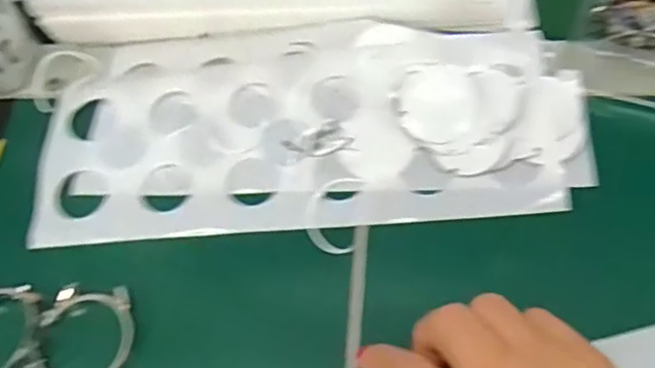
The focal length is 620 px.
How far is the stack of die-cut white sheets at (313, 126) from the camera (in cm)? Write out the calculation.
Edge pixels: (44, 136), (588, 136)
Real span: about 29.9 cm
Span in the image = 588 - 44 = 544 px
Depth = focal length * real span / span in the image = 620 * 29.9 / 544 = 34.1 cm
